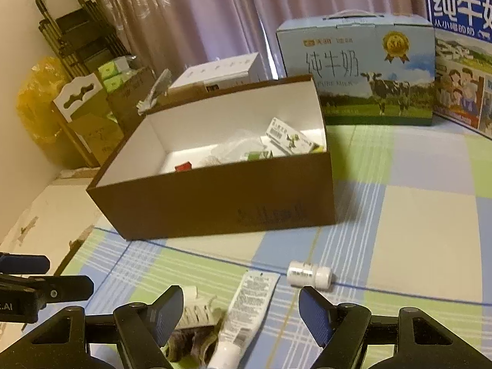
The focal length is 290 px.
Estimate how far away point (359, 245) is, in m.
0.335
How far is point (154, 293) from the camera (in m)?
0.374
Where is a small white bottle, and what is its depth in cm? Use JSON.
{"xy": [309, 274], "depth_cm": 30.5}
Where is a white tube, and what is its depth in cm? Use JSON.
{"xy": [242, 318], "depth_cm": 30.4}
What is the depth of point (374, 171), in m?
0.410
